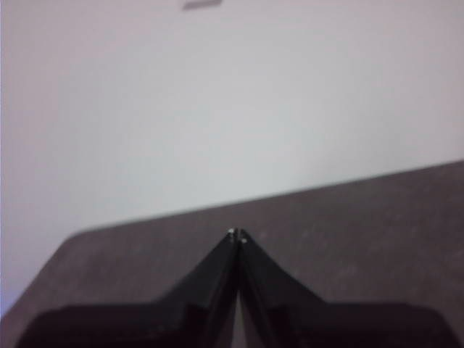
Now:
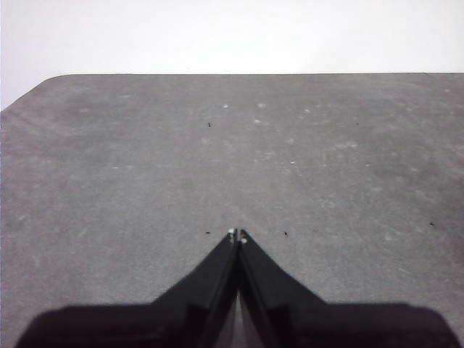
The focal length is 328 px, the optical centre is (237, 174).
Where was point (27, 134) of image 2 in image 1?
hidden
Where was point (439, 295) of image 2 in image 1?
out of view
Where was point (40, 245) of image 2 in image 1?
out of view
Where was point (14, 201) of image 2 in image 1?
out of view
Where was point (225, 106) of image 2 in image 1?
hidden
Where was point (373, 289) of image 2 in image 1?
out of view
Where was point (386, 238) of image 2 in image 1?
out of view
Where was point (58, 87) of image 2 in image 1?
[77, 246]
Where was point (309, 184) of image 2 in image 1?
hidden
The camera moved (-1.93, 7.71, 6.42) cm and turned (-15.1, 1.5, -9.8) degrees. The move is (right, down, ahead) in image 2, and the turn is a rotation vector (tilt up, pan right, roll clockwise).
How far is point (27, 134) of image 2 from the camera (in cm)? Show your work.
Same point in image 1: hidden, so can't triangulate
Estimated depth ≈ 47.7 cm
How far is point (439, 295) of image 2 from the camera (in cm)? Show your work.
Same point in image 1: out of view, so can't triangulate
Estimated depth ≈ 25.5 cm
